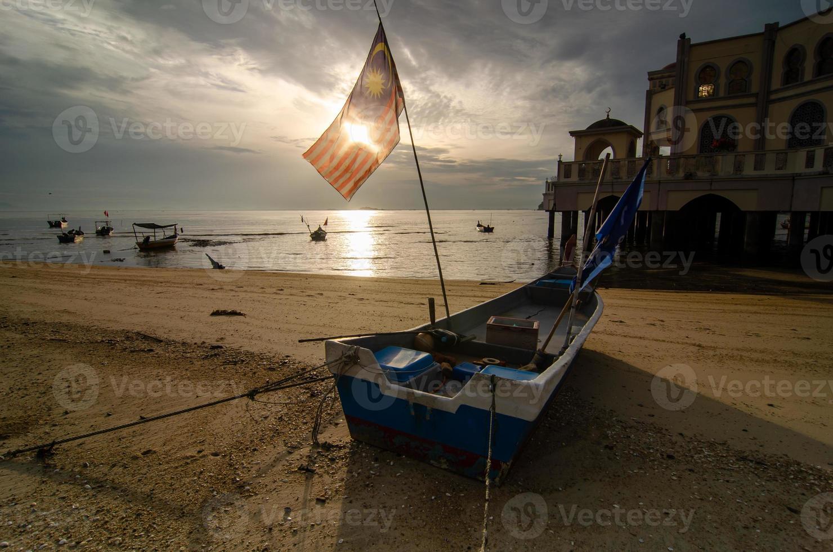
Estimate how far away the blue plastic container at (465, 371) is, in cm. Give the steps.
Edges: (453, 368), (481, 367)
Real span ≈ 35.1 cm
Span in the image = √((481 - 453)² + (368 - 367)²) = 28 px
Focal length ≈ 400 px
Distance = focal length · real span / span in the image = 400 · 35.1 / 28 = 501.4 cm
